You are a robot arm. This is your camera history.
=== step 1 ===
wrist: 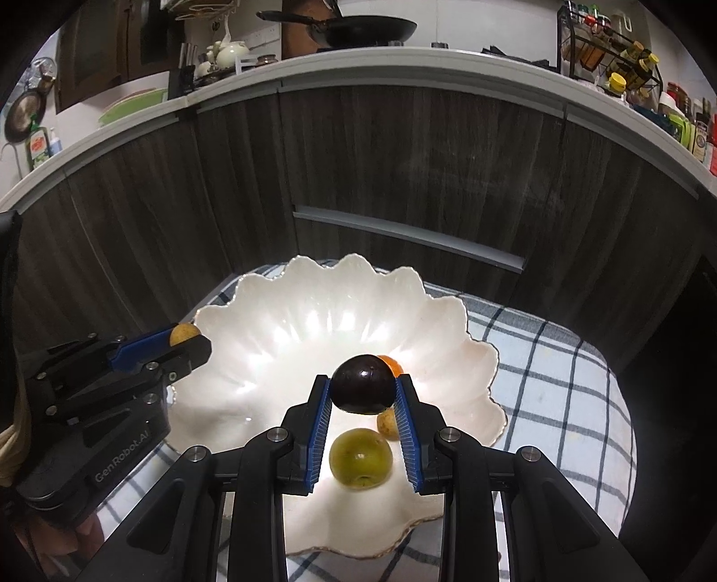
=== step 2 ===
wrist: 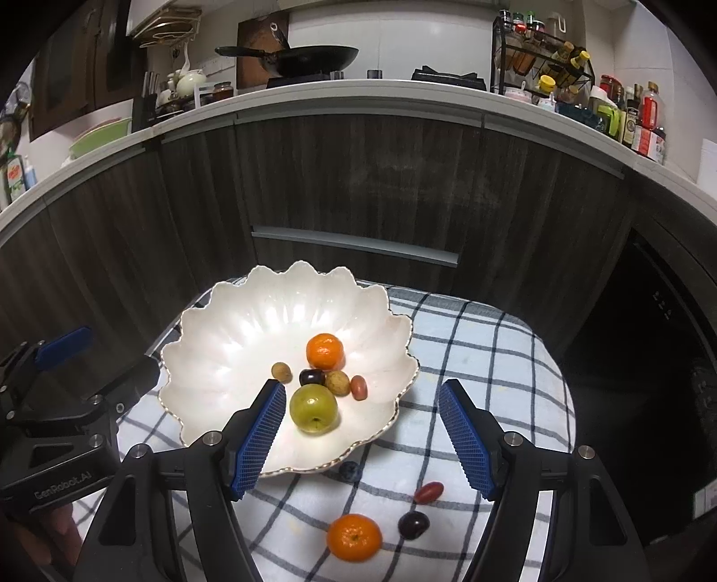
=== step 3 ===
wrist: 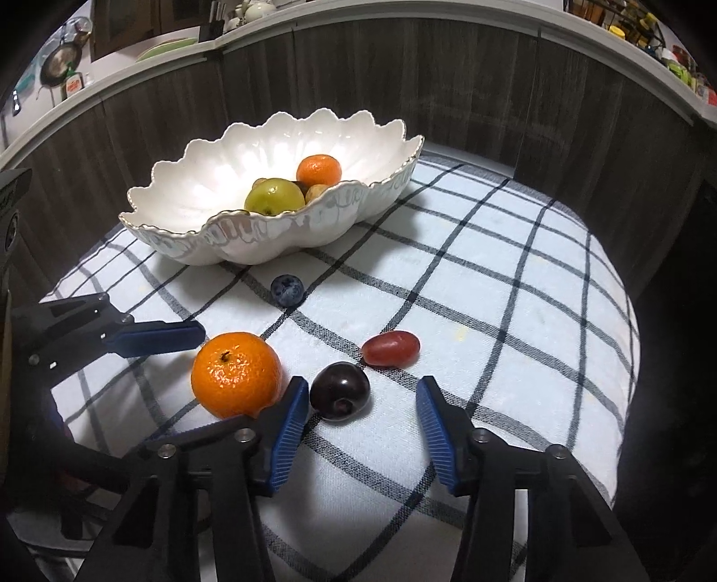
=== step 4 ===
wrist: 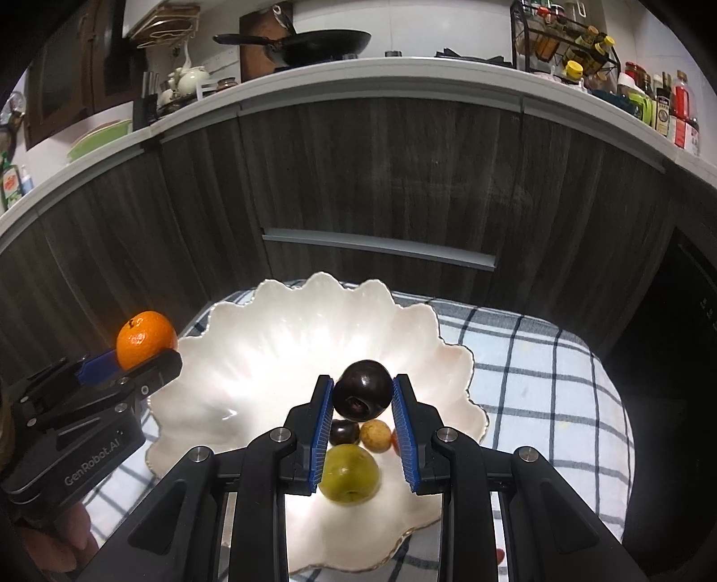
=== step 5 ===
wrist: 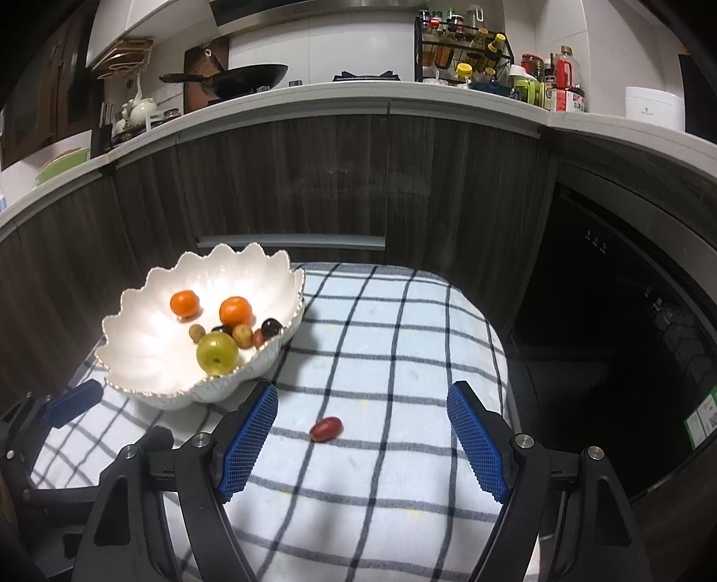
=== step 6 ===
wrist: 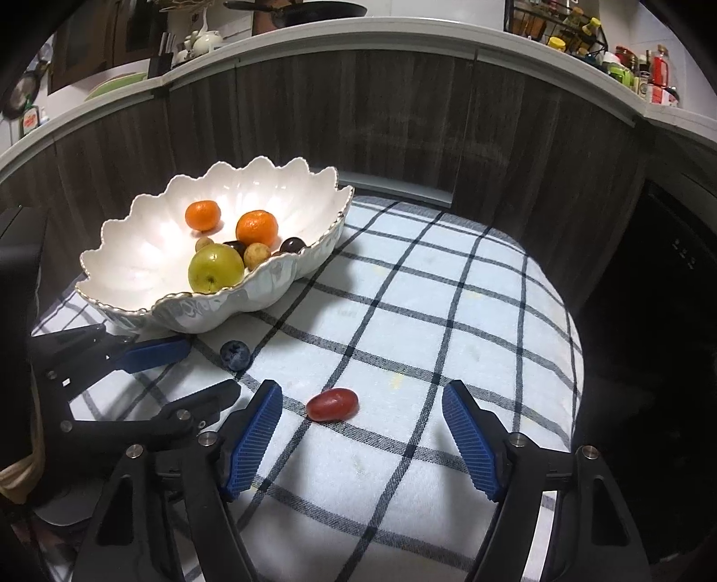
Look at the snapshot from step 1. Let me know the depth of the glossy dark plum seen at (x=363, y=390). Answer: ~0.105m
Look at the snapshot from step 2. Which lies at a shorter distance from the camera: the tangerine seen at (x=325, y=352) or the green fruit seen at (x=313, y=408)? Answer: The green fruit
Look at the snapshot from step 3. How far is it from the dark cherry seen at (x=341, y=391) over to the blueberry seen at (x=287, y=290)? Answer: ~0.080m
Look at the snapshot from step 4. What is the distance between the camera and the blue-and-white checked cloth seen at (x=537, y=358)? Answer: ~0.277m
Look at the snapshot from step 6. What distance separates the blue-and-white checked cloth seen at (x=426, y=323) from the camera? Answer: ~0.210m
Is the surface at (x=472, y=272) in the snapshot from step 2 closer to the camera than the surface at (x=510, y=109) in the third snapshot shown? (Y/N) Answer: N
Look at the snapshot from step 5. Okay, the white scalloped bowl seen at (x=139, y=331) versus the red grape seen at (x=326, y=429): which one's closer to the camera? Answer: The red grape
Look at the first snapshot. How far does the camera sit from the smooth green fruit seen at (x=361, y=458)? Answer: ~0.170m
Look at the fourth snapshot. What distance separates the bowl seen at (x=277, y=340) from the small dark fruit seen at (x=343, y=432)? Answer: ~0.134m
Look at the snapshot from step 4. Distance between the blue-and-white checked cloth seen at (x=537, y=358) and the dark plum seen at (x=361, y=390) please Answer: ~0.272m
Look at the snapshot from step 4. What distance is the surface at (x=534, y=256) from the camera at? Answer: ~0.492m
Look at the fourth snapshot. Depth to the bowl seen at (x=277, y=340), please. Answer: ~0.297m
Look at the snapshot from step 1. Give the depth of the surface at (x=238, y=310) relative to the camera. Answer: ~0.270m
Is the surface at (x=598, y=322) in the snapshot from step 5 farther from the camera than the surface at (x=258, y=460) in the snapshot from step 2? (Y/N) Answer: Y
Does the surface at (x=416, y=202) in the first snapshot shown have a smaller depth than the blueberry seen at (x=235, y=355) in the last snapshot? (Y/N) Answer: N
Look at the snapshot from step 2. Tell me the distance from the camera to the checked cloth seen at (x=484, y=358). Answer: ~0.336m
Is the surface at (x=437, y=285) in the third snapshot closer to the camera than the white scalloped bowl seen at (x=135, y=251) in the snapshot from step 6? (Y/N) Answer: Y
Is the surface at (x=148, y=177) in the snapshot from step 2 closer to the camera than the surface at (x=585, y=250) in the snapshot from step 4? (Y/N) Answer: N
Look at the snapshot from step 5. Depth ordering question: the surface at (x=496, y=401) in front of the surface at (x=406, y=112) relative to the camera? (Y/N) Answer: Y
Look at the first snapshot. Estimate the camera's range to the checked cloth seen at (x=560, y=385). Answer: ~0.245m
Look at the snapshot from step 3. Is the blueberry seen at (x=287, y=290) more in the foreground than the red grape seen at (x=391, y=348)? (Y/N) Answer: N
